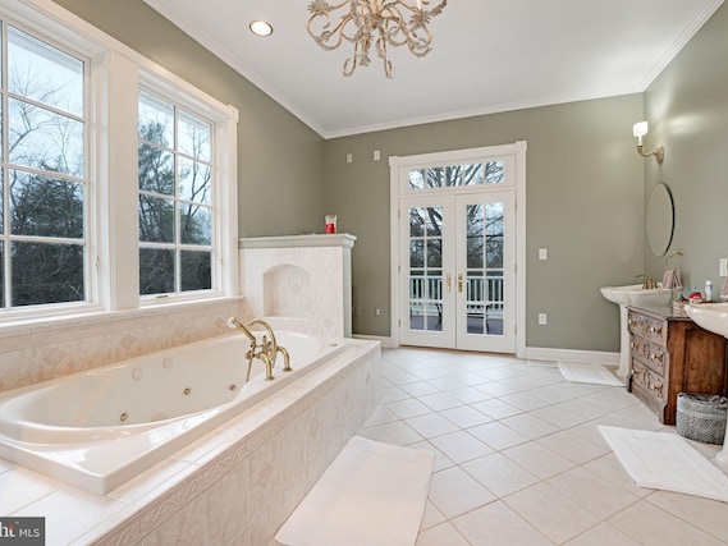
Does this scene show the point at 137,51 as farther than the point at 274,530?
Yes

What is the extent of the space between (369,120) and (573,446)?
3833 millimetres

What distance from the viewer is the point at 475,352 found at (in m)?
4.06

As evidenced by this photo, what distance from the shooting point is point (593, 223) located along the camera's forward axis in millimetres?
3584

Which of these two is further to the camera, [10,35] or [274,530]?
[10,35]

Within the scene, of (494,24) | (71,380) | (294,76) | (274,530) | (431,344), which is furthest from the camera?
(431,344)

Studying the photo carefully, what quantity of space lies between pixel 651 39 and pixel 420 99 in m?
1.94

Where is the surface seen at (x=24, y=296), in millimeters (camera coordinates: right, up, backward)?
(-1727, -117, -1773)

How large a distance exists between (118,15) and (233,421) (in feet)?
7.95

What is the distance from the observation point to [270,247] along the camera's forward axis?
2.99 metres

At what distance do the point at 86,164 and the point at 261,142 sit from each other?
1.62 metres

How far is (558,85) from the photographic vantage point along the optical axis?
11.2 feet

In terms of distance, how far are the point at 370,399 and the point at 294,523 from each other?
106 cm

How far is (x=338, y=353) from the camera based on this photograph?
2197 millimetres

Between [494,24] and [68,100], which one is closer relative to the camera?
[68,100]

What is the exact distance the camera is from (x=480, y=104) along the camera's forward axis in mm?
3820

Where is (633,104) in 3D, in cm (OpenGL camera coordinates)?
(270, 169, -345)

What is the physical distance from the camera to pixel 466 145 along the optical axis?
13.2ft

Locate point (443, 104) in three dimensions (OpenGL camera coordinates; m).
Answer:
(0.88, 1.87, -3.81)

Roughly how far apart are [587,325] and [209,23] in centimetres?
434

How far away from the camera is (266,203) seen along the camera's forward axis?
11.3ft

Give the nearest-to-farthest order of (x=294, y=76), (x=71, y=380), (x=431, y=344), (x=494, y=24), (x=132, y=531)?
(x=132, y=531), (x=71, y=380), (x=494, y=24), (x=294, y=76), (x=431, y=344)

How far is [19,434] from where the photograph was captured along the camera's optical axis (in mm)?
1137
